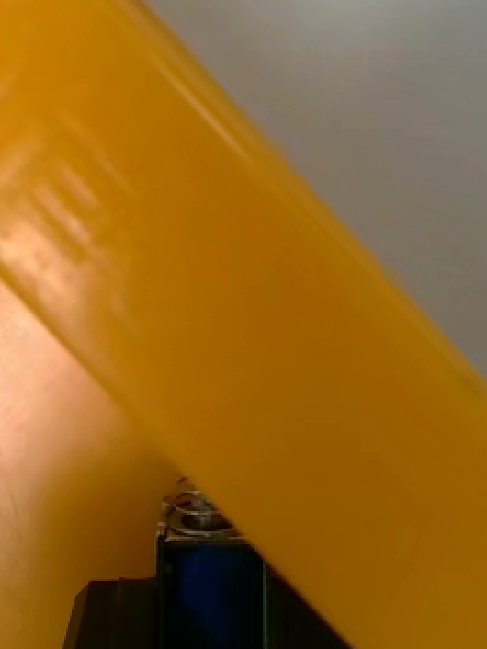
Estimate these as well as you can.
Checking: how far is the spot at pixel <212, 563> from my camera right now, in inches?

3.9 inches

What depth would a depth sensor at the camera report for the spot at pixel <390, 239>, in inches?

4.3 inches

Quick check: how far is the spot at pixel <46, 635> from the spot at pixel <39, 567>, in inches?

0.4 inches

What's the depth of the spot at pixel <381, 127> in this frame, in inches?

4.1 inches

How far is the spot at pixel <39, 567> from me, looking through this camera, in inches?

4.5 inches

Let me know the depth of the spot at pixel <46, 635>. (in inches)

4.6 inches

